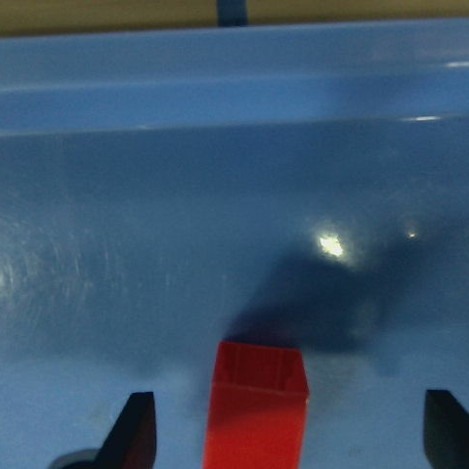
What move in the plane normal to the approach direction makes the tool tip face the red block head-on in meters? 0.011 m left, 0.009 m up
